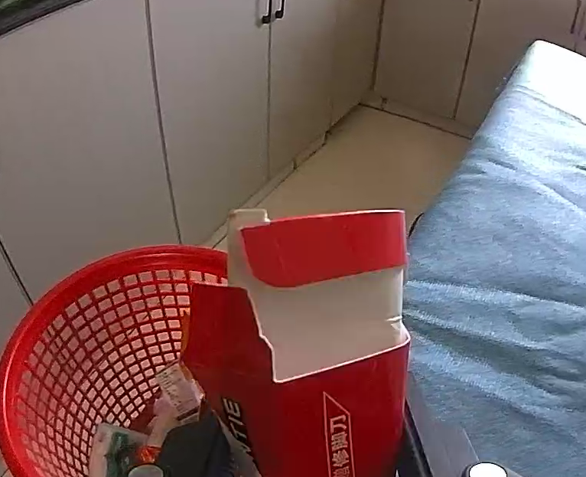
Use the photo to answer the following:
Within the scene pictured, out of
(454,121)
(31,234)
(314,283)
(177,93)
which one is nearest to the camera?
(314,283)

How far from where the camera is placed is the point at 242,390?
8.2cm

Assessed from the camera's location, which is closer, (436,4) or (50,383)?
(50,383)

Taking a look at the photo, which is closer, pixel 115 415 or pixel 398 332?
pixel 398 332

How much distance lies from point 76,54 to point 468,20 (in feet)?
4.465

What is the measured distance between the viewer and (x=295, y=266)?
81 mm

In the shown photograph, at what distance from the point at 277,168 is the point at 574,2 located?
1.154m

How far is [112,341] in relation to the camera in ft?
1.142

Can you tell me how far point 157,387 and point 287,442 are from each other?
353mm

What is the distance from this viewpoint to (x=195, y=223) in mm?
1135

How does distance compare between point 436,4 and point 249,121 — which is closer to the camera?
point 249,121

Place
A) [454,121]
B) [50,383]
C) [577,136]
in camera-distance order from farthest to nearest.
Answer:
[454,121] → [577,136] → [50,383]

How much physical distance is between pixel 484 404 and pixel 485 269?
0.081m

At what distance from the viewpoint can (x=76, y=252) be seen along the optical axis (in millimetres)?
803

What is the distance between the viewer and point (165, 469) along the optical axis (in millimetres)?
78

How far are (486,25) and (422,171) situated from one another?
593 millimetres

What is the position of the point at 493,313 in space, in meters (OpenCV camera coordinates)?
(0.098, 0.036, 0.213)

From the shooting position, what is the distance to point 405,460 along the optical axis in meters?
0.086

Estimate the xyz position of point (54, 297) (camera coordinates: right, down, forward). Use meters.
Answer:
(-0.168, 0.039, 0.299)

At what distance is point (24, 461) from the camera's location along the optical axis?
0.701 feet

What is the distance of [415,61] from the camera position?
5.520 feet

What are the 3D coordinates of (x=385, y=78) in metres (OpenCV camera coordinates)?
(0.368, -0.648, 1.794)

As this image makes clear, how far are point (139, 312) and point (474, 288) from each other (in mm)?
249
